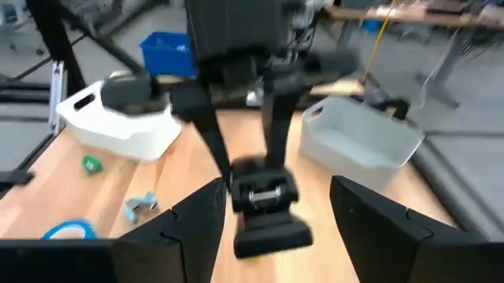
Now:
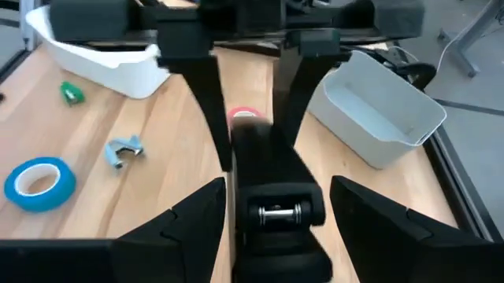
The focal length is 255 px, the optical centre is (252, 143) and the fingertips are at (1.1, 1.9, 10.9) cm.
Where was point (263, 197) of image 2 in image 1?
[251, 183]
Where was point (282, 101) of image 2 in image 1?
[268, 132]
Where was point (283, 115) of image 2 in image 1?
[271, 142]
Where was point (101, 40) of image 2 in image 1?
[134, 104]
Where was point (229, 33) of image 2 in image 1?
[221, 86]
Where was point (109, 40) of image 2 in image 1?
[139, 104]
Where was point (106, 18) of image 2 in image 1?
[139, 88]
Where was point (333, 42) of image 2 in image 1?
[296, 83]
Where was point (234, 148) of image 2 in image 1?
[232, 170]
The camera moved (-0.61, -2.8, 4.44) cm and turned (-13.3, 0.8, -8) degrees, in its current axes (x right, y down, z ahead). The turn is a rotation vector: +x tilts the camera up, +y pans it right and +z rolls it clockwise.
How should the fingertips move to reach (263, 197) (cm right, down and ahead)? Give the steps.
Same point in image 1: (251, 183)
Lens distortion: small
With the camera's turn undone = (251, 183) rotated by (13.3, -0.8, 8) degrees = (246, 123)
Disparity in y = 123 − 197 = -74 px
Pixels from centre = 123 − 143 = -20 px
Depth = (focal length × move down − pixels from centre × move ahead) / disparity = (255 × (-2.8) − (-20) × 4.44) / (-74) = (-714 − (-88.8)) / (-74) = -625.2 / (-74) = 8.4 cm
Right of the camera = (x − centre x) × depth / focal length = (263 − 252) × 8.4 / 255 = 0.4 cm
Down from the camera = (y − centre y) × depth / focal length = (197 − 143) × 8.4 / 255 = 1.8 cm
Offset = (right, down, depth) − fingertips = (0.4, 1.8, 8.4) − (1.1, 1.9, 10.9) = (-0.7, -0.1, -2.5) cm
If I closed now, would that point be between the fingertips? yes
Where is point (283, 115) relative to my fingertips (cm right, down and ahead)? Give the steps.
Same point in image 1: (271, 142)
Lens distortion: small
With the camera's turn undone = (271, 142) rotated by (13.3, -0.8, 8) degrees = (272, 84)
Disparity in y = 84 − 115 = -31 px
Pixels from centre = 84 − 143 = -59 px
Depth = (focal length × move down − pixels from centre × move ahead) / disparity = (255 × (-2.8) − (-59) × 4.44) / (-31) = (-714 − (-261.96)) / (-31) = -452.04 / (-31) = 14.6 cm
Right of the camera = (x − centre x) × depth / focal length = (283 − 252) × 14.6 / 255 = 1.8 cm
Down from the camera = (y − centre y) × depth / focal length = (115 − 143) × 14.6 / 255 = -1.6 cm
Offset = (right, down, depth) − fingertips = (1.8, -1.6, 14.6) − (1.1, 1.9, 10.9) = (0.7, -3.5, 3.7) cm
If I closed now, would that point be between the fingertips? no
